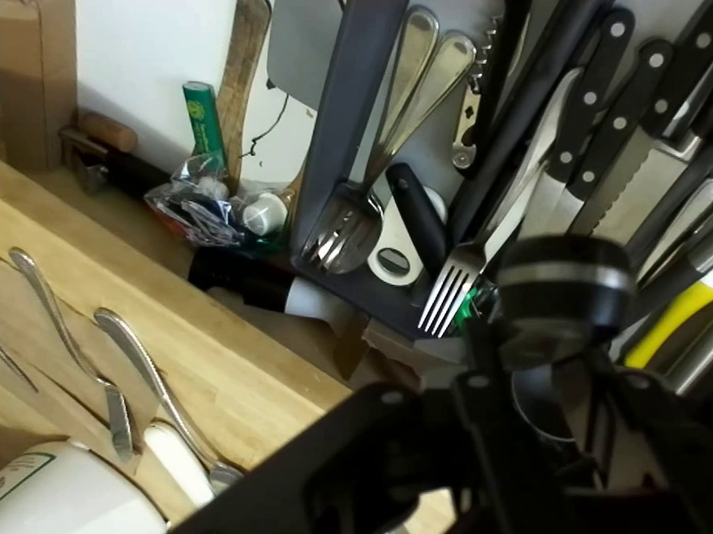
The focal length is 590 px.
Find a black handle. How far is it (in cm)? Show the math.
Pixel: (629, 106)
Opposite edges: (579, 199), (663, 39)
Size in pixels = √((663 - 579)² + (199 - 39)²) = 181 px
Actual size ≈ 10.3 cm
Distance = focal length × actual size / size in pixels = 590 × 10.3 / 181 = 33.6 cm
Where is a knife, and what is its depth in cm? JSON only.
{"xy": [702, 116], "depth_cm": 33.0}
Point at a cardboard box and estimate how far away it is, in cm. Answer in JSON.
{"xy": [35, 25], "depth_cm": 46.4}
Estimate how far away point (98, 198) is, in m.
0.578
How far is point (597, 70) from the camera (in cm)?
34.2
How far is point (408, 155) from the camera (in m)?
0.437
